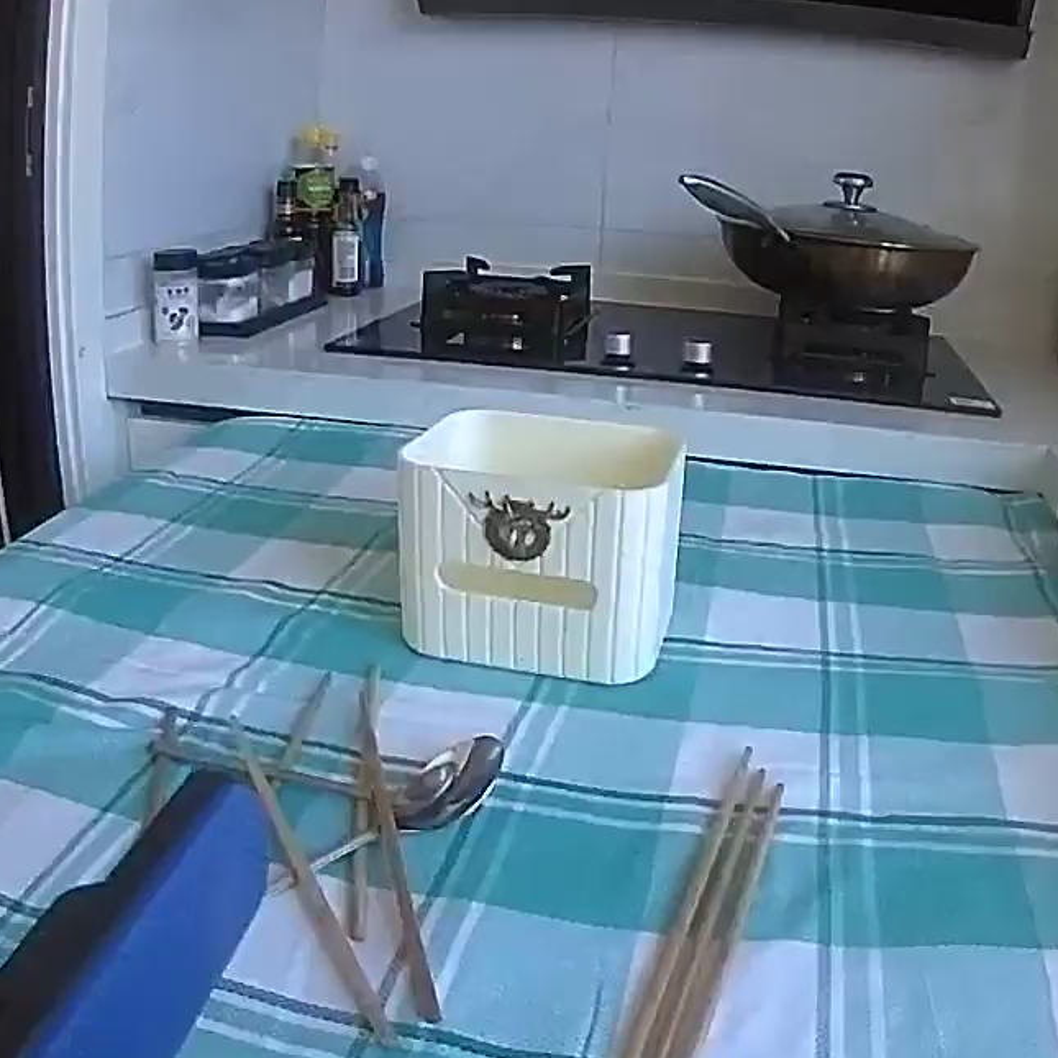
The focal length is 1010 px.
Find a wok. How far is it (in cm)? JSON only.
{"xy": [855, 256], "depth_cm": 107.5}
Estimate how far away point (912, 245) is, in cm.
108.9
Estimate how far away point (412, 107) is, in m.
1.453
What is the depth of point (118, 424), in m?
1.040
